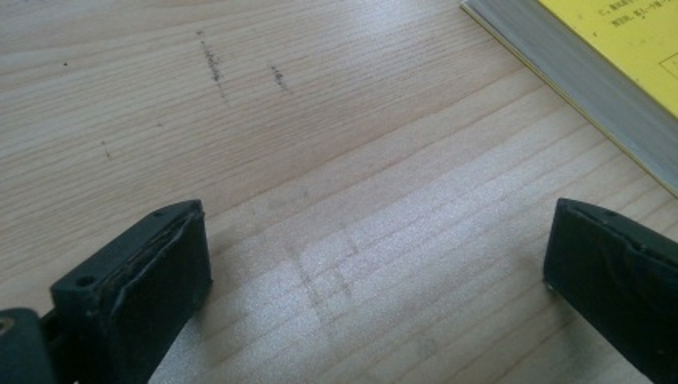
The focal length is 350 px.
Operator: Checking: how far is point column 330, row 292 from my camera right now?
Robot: Somewhere near 0.095 m.
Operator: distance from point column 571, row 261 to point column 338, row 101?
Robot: The distance is about 0.086 m.
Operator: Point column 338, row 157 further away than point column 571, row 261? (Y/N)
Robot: Y
